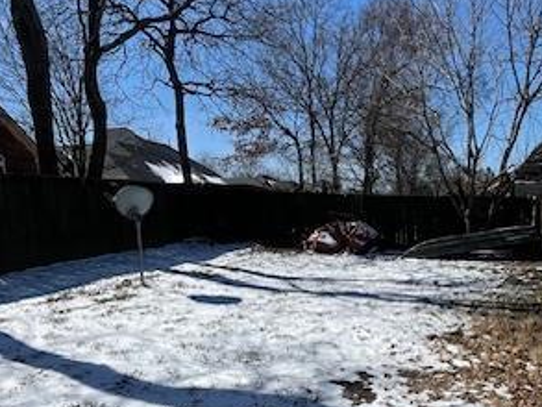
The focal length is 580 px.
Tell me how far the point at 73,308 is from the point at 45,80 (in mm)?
7345

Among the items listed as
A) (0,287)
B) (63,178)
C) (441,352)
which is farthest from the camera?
(63,178)

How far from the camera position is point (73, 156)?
27973 millimetres

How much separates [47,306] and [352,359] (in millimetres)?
4226

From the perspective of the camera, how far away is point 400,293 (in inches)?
310

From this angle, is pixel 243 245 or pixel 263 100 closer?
pixel 243 245

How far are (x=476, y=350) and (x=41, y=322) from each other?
4.35 meters

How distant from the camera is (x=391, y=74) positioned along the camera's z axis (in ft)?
55.8

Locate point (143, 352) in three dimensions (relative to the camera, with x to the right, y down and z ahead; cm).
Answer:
(-106, 126, 487)

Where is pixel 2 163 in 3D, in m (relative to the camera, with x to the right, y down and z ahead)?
(-8.64, -1.16, 20.20)

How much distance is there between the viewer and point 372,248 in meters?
14.0

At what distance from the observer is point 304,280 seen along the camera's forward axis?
929 cm

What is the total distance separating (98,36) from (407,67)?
7.78 metres

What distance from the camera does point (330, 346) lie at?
16.1 feet

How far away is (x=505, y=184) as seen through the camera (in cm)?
1543

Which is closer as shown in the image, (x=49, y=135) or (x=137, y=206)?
(x=137, y=206)

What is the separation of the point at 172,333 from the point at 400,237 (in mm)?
11726

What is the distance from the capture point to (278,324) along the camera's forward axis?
587 cm

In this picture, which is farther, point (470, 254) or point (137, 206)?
point (470, 254)

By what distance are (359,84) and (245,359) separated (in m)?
22.2

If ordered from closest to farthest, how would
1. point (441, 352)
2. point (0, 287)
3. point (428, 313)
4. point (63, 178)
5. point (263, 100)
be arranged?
point (441, 352) → point (428, 313) → point (0, 287) → point (63, 178) → point (263, 100)

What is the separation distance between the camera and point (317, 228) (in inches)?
622

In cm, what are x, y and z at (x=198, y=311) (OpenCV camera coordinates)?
(-81, 125, 662)
